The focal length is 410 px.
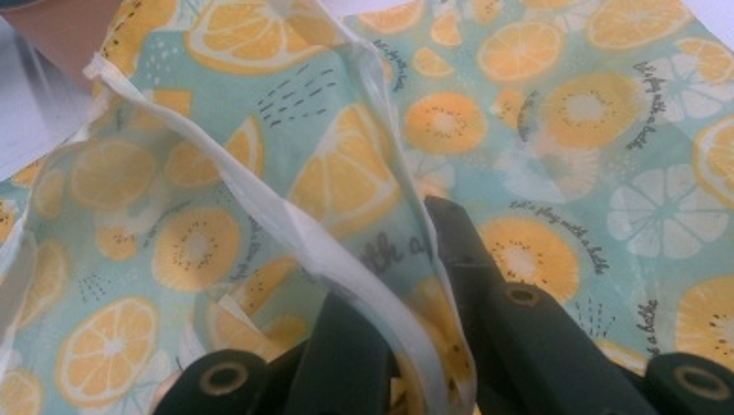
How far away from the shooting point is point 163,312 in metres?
0.205

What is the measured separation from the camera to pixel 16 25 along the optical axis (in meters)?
0.254

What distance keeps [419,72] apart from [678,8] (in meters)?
0.138

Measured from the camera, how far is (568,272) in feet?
0.552

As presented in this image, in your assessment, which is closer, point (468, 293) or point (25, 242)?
point (468, 293)

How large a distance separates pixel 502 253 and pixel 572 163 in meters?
0.059

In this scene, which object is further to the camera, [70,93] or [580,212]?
[70,93]

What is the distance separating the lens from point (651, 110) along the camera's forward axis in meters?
0.184

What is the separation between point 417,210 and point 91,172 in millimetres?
220

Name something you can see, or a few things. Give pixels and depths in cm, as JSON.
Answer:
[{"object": "bag fabric", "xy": [567, 125], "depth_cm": 20.6}]

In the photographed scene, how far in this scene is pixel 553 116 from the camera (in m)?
0.212

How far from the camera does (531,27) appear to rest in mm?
248

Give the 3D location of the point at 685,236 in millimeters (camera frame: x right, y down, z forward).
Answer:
(124, 11, 155)

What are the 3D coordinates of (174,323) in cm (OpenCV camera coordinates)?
(-9.3, 5.6, 20.0)

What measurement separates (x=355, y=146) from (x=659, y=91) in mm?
170

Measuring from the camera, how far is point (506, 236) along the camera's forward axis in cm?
18.5

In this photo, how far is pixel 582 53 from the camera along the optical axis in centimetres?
22.1

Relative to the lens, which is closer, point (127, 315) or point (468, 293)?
point (468, 293)
